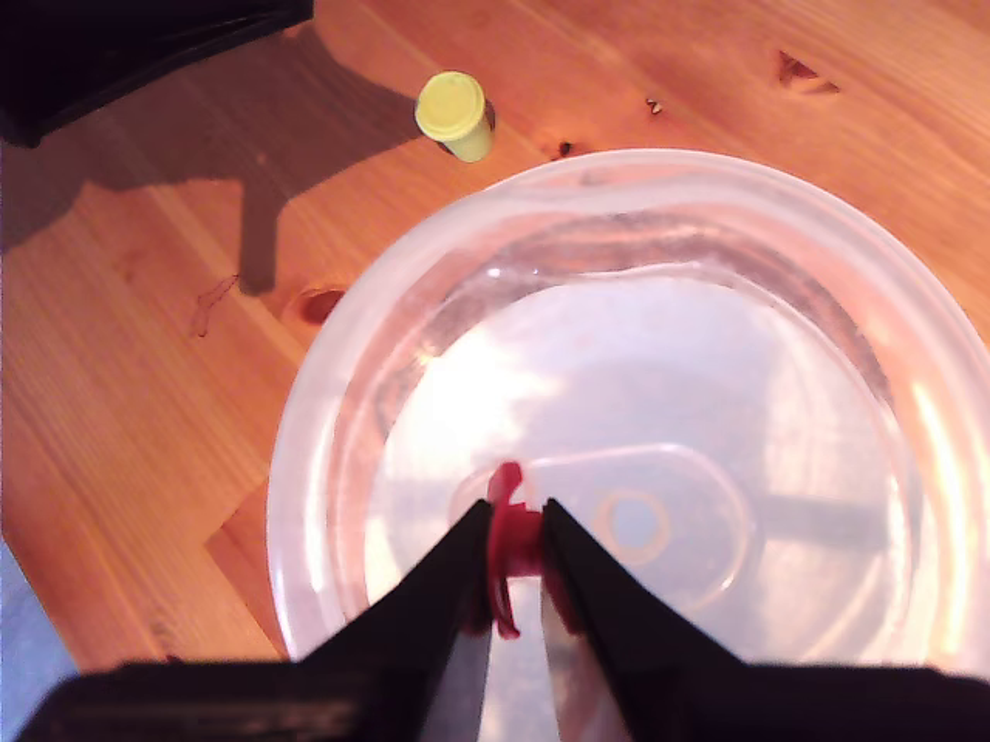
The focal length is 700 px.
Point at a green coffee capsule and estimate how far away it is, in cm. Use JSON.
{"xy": [454, 116], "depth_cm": 29.7}
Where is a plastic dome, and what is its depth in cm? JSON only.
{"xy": [665, 402], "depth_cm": 19.8}
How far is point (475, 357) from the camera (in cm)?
21.3
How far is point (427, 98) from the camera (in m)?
0.301
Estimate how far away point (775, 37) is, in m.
0.296
